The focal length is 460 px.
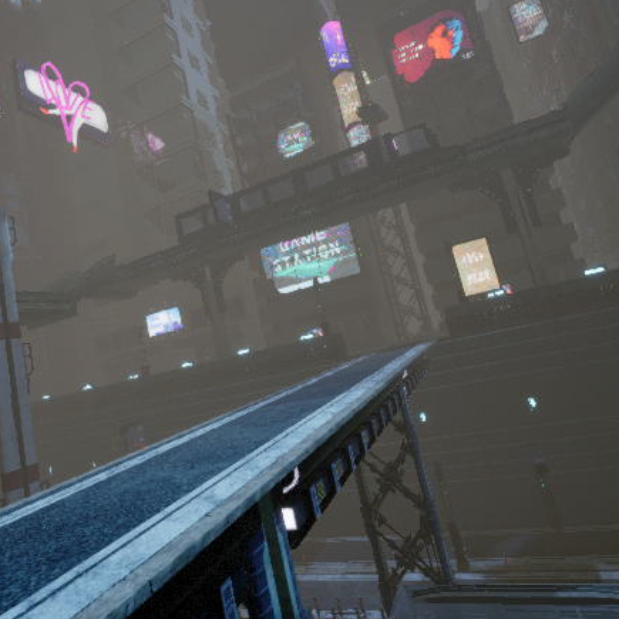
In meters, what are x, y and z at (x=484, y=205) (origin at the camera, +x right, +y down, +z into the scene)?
(15.46, -9.47, 41.91)

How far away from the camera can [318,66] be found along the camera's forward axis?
53.3 meters

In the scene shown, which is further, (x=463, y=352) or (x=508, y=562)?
(x=463, y=352)

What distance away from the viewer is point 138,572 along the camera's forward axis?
12.6 feet

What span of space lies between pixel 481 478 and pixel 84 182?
60.2 m

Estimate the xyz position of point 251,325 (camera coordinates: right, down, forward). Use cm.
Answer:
(-710, 169, 5335)

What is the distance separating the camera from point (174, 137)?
5715 centimetres

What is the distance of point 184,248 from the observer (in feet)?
126

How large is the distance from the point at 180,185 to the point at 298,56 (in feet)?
70.1

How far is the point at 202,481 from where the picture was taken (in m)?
6.53

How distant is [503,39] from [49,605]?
89591mm

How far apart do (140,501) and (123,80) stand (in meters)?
67.6

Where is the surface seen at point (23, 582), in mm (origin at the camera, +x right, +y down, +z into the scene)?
(-2653, 2507, 4151)

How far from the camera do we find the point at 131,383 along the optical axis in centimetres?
4108

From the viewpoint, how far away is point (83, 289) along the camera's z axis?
1433 inches

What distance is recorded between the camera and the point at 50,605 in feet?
11.8

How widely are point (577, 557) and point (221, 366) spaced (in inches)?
1008

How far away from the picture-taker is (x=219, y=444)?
9.23 metres

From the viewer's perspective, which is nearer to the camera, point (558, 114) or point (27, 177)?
point (558, 114)

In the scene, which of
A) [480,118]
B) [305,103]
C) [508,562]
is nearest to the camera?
[508,562]

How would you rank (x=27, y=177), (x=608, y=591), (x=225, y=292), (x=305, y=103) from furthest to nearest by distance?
1. (x=27, y=177)
2. (x=225, y=292)
3. (x=305, y=103)
4. (x=608, y=591)

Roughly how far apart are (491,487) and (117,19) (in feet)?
235

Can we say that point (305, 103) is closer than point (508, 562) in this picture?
No
